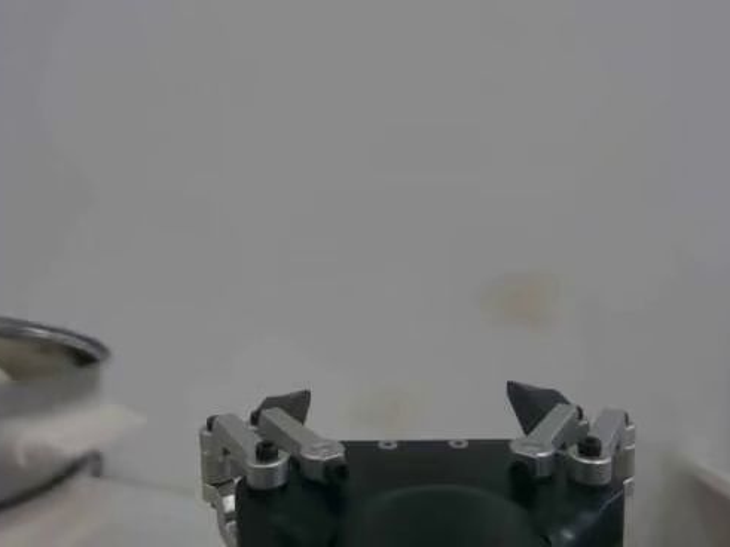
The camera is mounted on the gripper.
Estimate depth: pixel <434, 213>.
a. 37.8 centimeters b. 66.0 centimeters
b.
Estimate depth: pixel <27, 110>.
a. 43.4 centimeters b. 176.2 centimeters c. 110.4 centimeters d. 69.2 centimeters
d.
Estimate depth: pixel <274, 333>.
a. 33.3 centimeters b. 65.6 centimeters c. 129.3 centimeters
b.
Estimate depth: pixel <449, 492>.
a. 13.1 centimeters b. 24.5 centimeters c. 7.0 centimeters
a.
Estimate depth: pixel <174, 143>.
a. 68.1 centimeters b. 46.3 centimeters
a.
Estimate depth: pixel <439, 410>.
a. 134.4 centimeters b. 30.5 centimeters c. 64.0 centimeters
c.
